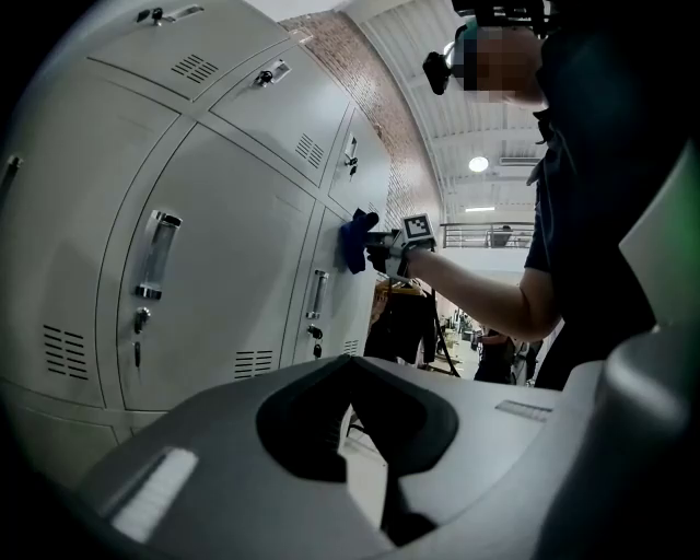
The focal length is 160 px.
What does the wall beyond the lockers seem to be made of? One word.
Brick

Find the depth of point x=252, y=208.
0.23 metres

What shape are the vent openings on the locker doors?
Short, narrow slots

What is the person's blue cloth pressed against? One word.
Locker

Which object has the greater depth, point x=473, y=188 or the cloth near x=353, y=241?
Point x=473, y=188

